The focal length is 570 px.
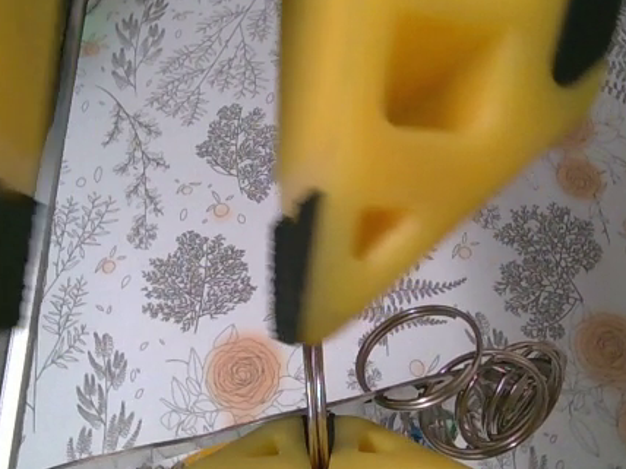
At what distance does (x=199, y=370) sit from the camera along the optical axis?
0.299m

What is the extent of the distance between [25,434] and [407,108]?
295mm

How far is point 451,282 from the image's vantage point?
320 mm

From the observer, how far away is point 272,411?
0.951ft

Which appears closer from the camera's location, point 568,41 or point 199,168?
point 568,41

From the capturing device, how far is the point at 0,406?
0.961 ft

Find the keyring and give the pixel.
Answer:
(316, 396)

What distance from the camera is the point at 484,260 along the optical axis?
1.067 ft

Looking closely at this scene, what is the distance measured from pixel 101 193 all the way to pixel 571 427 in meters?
0.292

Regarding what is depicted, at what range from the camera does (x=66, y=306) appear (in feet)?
1.037

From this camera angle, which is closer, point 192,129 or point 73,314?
point 73,314

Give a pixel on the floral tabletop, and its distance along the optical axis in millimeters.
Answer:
[174,174], 353 millimeters

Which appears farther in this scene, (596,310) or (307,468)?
(596,310)

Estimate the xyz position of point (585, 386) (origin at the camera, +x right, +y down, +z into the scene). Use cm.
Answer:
(14.0, 7.8, 29.3)

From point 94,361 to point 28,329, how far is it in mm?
44

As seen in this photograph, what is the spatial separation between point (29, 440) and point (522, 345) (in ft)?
0.834

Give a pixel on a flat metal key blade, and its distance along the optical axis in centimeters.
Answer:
(132,465), 27.9 centimeters

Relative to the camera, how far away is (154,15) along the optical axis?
0.414m

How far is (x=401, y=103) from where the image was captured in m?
0.063

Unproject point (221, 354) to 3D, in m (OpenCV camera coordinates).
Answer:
(-0.049, 0.064, 0.303)
